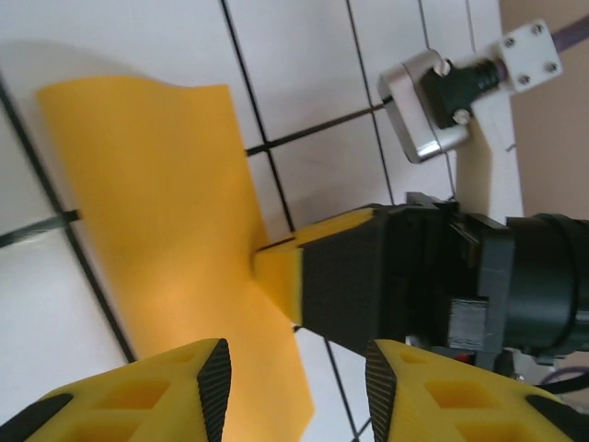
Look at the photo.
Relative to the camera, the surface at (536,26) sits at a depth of 0.121 metres.
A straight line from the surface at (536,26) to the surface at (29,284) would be 0.192 metres long.
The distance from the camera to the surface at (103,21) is 0.137 metres.
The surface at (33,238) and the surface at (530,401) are 0.145 metres apart.
